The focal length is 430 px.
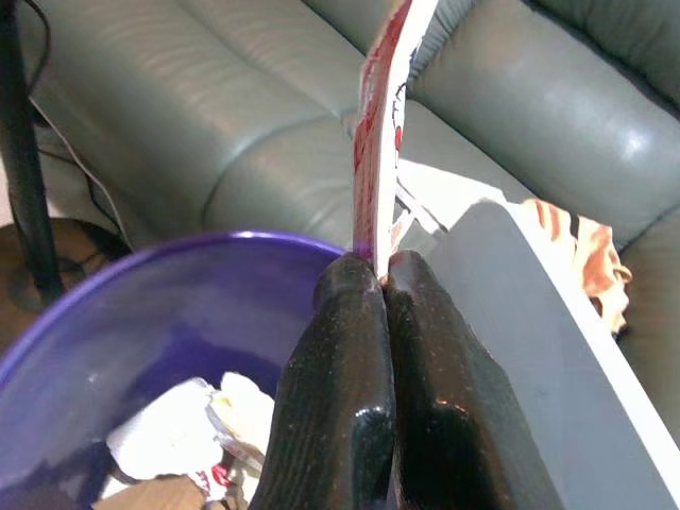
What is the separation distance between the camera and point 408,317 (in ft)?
0.229

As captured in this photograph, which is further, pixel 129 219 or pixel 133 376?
pixel 129 219

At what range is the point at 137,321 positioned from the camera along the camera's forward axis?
0.914ft

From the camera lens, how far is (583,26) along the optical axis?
31.43 inches

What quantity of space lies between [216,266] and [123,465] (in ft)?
0.645

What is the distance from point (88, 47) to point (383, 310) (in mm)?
711

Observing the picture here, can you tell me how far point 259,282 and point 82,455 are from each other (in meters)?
0.174

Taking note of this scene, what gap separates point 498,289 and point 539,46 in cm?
67.7

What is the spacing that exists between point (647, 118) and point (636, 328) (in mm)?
423

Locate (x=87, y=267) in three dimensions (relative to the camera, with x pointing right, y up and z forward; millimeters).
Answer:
(-467, -35, 794)

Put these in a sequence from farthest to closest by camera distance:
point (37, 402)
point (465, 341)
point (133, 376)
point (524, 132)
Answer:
point (524, 132), point (133, 376), point (37, 402), point (465, 341)

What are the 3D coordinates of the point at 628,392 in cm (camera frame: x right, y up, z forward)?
(16.9, -8.5, 25.1)

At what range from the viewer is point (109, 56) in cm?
60.2

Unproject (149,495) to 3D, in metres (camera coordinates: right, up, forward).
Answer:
(-0.162, -0.210, 0.363)

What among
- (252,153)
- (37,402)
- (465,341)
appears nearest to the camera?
(465,341)

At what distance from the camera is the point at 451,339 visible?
0.214ft

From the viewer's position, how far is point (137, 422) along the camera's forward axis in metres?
0.354

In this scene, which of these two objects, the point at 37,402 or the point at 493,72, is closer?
the point at 37,402

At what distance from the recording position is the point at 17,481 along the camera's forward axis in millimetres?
230

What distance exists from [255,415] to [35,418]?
19.5 cm

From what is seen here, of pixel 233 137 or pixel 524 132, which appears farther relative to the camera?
pixel 524 132

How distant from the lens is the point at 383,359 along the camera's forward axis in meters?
0.062

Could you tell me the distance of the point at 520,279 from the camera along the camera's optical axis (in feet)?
1.034
